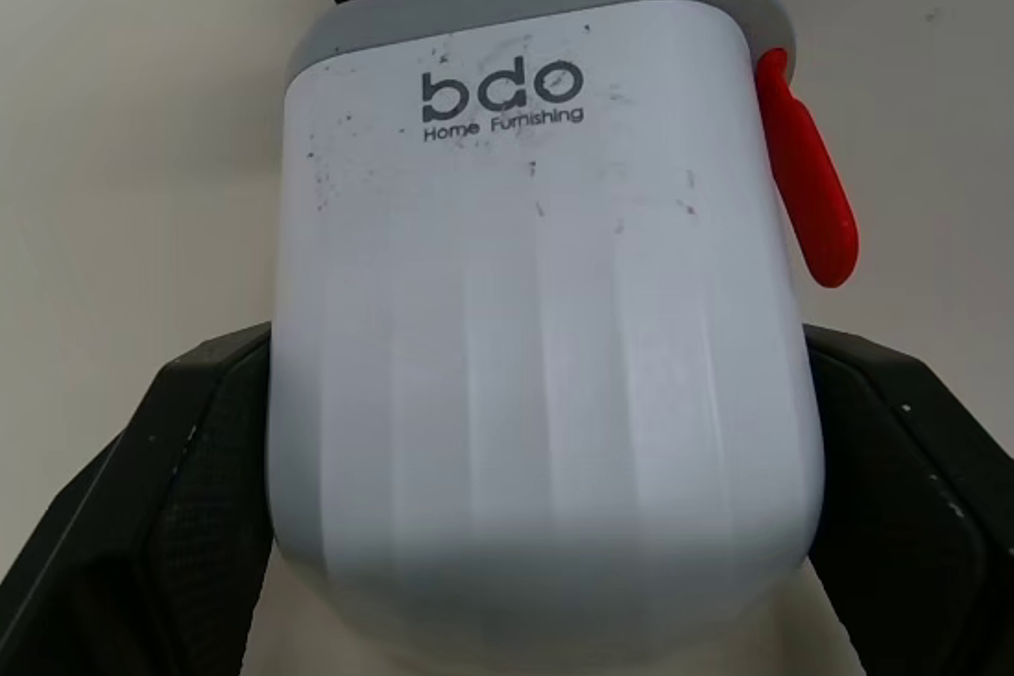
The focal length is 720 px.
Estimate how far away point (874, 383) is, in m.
0.071
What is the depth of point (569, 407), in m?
0.068
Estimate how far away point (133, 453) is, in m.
0.065
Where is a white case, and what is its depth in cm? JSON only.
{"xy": [545, 446], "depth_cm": 6.7}
